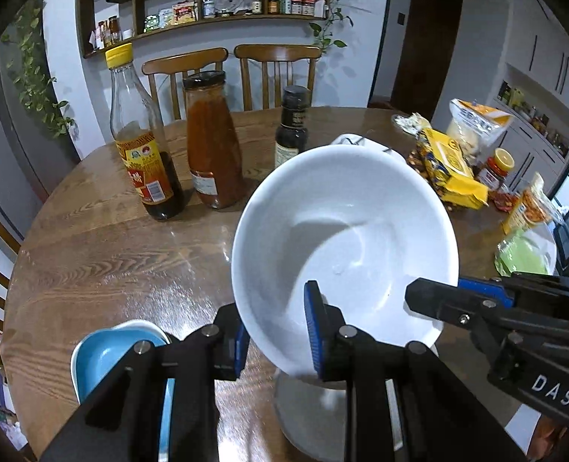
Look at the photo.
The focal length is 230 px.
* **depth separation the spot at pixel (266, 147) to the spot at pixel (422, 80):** 172.4 centimeters.
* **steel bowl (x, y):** Not in view.
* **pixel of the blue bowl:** (107, 355)
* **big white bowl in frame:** Yes.
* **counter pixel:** (95, 253)
